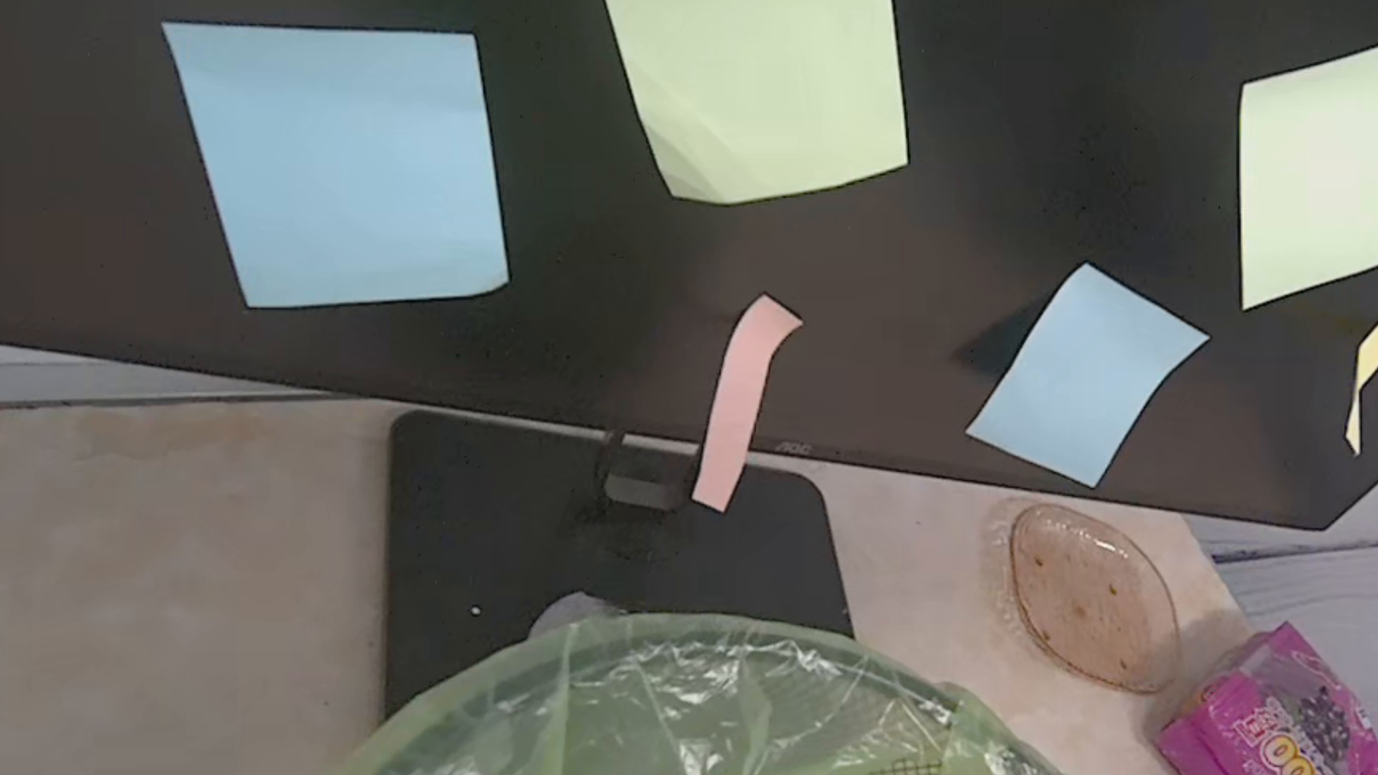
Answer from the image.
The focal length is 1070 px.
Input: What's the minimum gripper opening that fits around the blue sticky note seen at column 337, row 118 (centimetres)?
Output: The estimated width of the blue sticky note seen at column 337, row 118 is 7.5cm.
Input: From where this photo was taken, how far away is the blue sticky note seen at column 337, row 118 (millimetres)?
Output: In camera coordinates, the blue sticky note seen at column 337, row 118 has a depth of 287mm.
